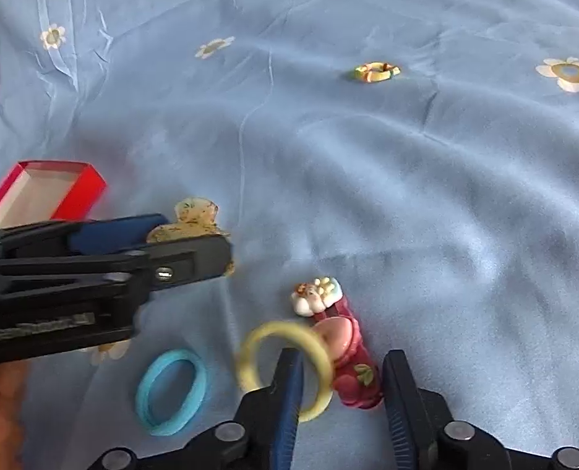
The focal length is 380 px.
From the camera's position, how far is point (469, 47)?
0.750 feet

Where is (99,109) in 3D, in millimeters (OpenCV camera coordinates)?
(-229, -151, 398)

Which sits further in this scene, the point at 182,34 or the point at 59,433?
the point at 182,34

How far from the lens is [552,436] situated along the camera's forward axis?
8.5 cm

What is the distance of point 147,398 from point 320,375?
0.282 ft

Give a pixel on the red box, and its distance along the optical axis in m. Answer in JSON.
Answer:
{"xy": [45, 193], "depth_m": 0.349}

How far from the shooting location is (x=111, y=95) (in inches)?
16.30

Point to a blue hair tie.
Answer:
(172, 391)

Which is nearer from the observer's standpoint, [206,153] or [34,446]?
[34,446]

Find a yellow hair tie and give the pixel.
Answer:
(248,353)

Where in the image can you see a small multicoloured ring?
(377, 73)

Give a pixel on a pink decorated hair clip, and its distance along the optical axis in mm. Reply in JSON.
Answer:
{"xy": [342, 345], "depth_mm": 126}

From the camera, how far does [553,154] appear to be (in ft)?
0.467

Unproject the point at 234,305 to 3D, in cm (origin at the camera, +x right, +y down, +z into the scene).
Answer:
(-2.5, 3.2, 17.0)

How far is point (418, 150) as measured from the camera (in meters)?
0.173

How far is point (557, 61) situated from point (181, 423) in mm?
306

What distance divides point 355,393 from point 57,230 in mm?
160

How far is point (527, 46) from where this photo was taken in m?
0.213

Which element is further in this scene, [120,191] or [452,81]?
[120,191]

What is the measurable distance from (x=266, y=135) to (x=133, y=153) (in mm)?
138

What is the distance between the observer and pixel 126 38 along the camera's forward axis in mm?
449

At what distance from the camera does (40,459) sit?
0.151m
